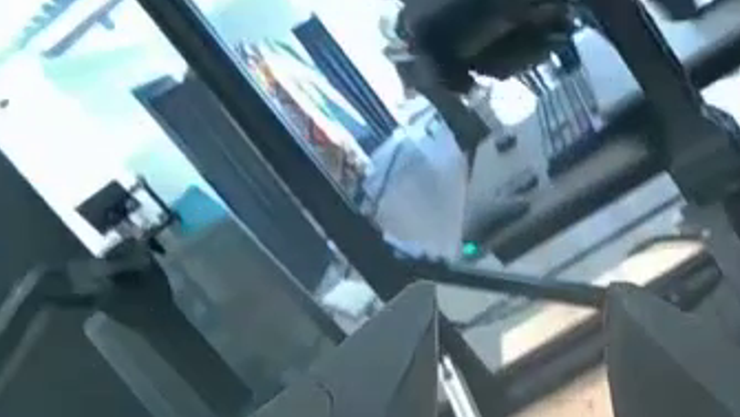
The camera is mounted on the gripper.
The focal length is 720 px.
the point at (115, 95) depth	17.0 feet.
farther one between the point at (184, 12) and the point at (29, 43)	The point at (29, 43).
the point at (100, 155) range from camera	16.7 feet.
